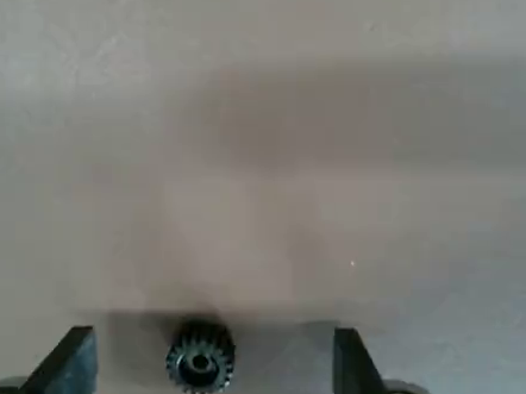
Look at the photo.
> Quick one: lateral offset from the jaws to the gear at 200,356? Reply in plain English.
For the gear at 200,356: 0.5 cm left.
